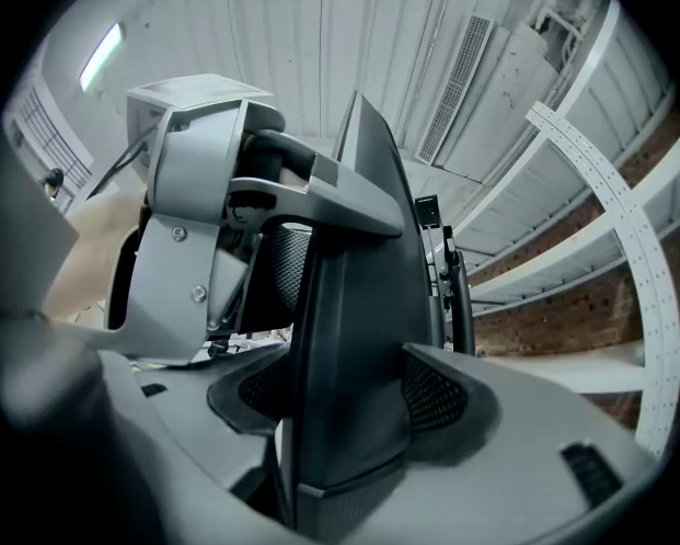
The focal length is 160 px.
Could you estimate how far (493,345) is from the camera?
1.01 m

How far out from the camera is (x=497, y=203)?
2.003ft

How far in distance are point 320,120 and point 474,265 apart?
2.01 m

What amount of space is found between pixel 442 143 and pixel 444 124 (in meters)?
0.17

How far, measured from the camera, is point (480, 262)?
123.6cm

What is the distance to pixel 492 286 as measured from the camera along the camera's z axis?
590 mm

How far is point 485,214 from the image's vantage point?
0.71m

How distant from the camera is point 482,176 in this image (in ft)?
3.48

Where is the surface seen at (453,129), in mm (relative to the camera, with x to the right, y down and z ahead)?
(861, -1087, 837)

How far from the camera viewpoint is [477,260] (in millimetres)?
1205

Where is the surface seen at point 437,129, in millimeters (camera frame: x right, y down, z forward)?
(740, -1093, 888)

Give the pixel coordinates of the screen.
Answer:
(354, 317)

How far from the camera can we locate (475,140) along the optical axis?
31.81 inches
